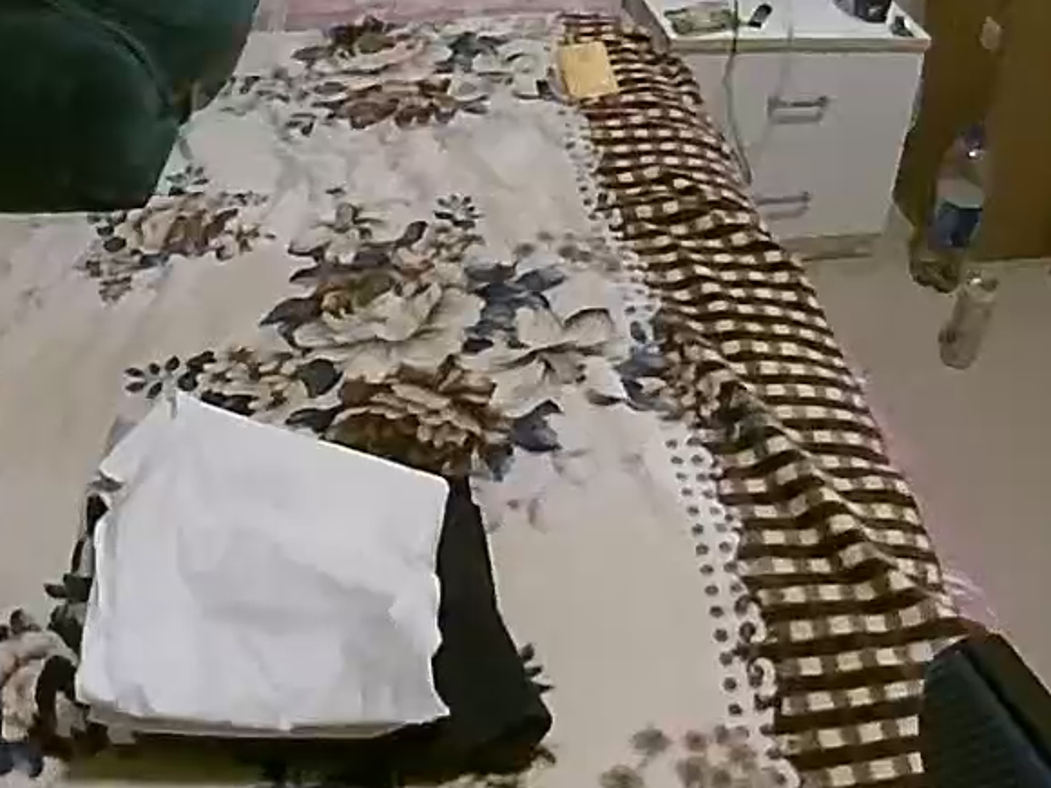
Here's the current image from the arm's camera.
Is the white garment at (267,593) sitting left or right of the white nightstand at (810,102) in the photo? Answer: Left
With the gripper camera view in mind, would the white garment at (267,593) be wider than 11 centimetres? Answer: Yes
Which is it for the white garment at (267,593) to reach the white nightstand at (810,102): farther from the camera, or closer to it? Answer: Farther
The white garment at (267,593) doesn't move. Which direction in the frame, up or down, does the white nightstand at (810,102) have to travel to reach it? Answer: Down
